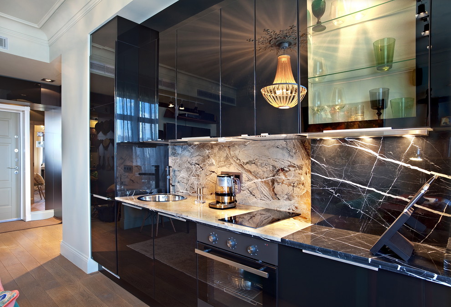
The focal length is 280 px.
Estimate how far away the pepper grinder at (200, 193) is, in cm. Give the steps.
Endpoints: (198, 183), (201, 203)
Physical span ≈ 19.5 cm
Span in the image = √((201 − 198)² + (203 − 183)²) = 20 px
Depth = focal length × physical span ÷ span in the image = 280 × 19.5 ÷ 20 = 273.0 cm
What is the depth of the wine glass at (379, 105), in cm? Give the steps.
Endpoints: (379, 87), (379, 119)
Physical span ≈ 16.0 cm
Span in the image = 119 − 87 = 32 px
Depth = focal length × physical span ÷ span in the image = 280 × 16.0 ÷ 32 = 140.0 cm
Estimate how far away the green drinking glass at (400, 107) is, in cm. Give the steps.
Endpoints: (389, 104), (414, 104)
Physical span ≈ 11.5 cm
Span in the image = 414 − 389 = 25 px
Depth = focal length × physical span ÷ span in the image = 280 × 11.5 ÷ 25 = 128.8 cm
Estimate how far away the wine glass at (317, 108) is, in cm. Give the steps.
Endpoints: (313, 91), (320, 120)
Physical span ≈ 17.8 cm
Span in the image = √((320 − 313)² + (120 − 91)²) = 30 px
Depth = focal length × physical span ÷ span in the image = 280 × 17.8 ÷ 30 = 166.1 cm
